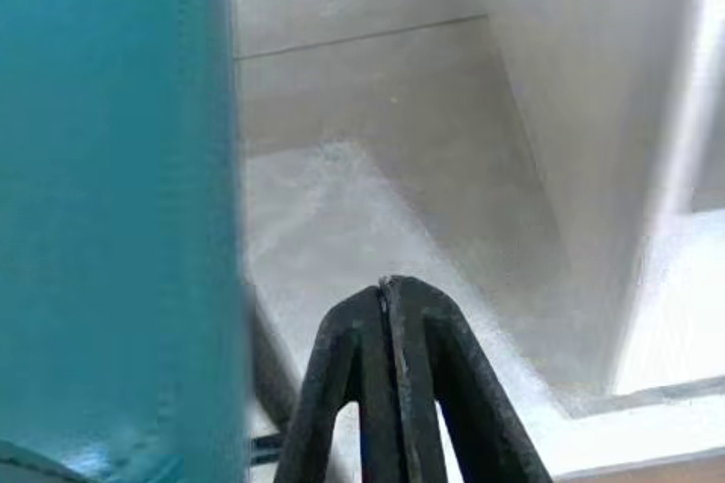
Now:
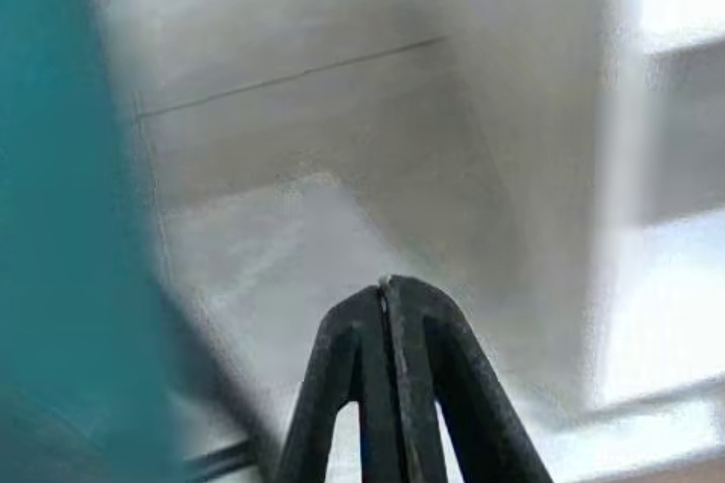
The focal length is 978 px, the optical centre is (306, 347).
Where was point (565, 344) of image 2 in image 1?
[592, 327]
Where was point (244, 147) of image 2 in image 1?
[272, 109]
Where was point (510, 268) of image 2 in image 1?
[536, 250]
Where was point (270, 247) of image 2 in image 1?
[292, 211]
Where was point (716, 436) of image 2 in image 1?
out of view
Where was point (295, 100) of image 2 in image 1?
[327, 66]
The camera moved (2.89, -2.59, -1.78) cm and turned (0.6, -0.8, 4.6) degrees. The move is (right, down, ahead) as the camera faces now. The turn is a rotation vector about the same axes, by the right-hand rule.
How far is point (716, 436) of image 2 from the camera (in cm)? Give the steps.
Same point in image 1: out of view, so can't triangulate
Estimated depth ≈ 83.4 cm
